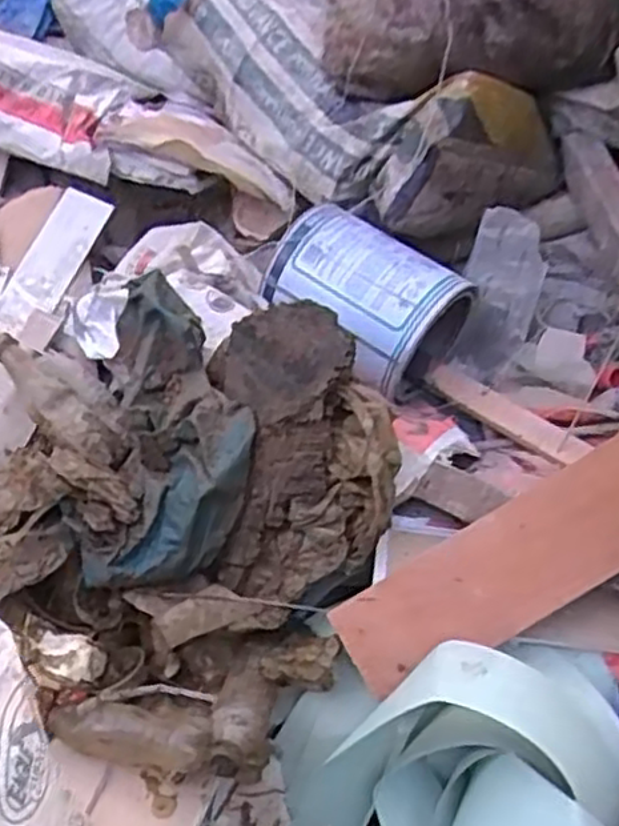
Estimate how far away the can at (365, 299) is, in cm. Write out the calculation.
Edge pixels: (276, 247), (451, 349)
True size ≈ 24.0 cm
Size in pixels = sqrt((451 - 276)^2 + (349 - 247)^2) = 203 px
Focal length ≈ 860 px
Distance = focal length * true size / size in pixels = 860 * 24.0 / 203 = 101.7 cm
